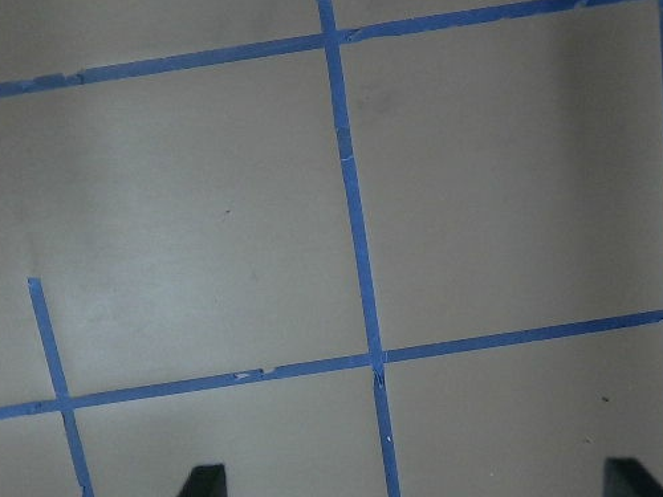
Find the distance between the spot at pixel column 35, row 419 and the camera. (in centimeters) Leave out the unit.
49.7
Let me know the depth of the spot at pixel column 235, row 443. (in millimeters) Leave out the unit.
496
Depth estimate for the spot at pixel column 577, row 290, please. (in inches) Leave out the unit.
18.3
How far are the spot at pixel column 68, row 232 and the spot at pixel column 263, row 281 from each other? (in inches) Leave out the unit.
5.8
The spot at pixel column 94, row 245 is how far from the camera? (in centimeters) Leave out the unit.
47.0
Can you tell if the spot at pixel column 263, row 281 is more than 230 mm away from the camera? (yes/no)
yes
